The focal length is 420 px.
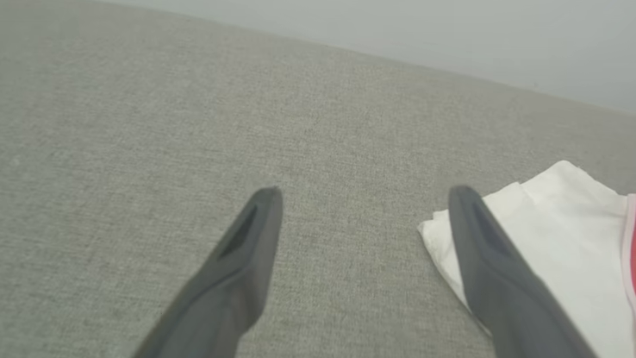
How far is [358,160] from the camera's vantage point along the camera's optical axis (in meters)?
0.263

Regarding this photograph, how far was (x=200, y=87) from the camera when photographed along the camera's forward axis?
0.999 feet

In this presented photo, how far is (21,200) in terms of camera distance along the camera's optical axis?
0.690 ft

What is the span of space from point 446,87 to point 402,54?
226 millimetres

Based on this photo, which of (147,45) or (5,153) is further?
(147,45)

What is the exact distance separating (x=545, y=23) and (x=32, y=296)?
603 mm

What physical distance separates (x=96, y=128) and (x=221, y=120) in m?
0.068

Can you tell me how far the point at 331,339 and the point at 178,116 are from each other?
6.69 inches

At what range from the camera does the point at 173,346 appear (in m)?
0.067

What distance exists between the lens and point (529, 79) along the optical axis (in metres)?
0.578

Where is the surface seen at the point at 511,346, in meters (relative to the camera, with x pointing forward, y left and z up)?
(0.065, -0.031, -0.027)

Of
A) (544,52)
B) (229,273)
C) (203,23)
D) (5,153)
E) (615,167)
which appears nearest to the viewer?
(229,273)

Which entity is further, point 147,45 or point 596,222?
point 147,45

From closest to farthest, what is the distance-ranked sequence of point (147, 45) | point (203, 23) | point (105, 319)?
point (105, 319)
point (147, 45)
point (203, 23)

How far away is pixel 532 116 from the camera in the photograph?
0.353 meters

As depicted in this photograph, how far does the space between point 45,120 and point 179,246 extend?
0.409ft

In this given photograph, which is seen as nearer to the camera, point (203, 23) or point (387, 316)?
point (387, 316)

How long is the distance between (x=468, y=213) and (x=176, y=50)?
316mm

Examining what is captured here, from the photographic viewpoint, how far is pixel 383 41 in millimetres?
574

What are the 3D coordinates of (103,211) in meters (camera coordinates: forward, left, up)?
(0.210, 0.099, -0.015)

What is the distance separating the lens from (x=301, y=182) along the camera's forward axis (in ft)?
0.788

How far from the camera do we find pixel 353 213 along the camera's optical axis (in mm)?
227

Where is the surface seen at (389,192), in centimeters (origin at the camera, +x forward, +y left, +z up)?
(24.3, -4.1, -0.8)
